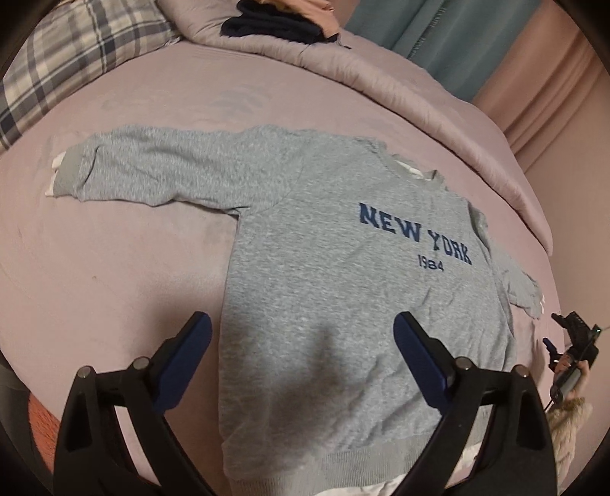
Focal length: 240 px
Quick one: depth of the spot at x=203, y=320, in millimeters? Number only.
96
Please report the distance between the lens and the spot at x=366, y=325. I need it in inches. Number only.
7.6
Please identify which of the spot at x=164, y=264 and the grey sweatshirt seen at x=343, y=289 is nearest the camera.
spot at x=164, y=264
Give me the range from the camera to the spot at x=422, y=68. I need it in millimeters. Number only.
850
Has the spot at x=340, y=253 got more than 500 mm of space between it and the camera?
no
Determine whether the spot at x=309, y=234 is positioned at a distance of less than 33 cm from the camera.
yes
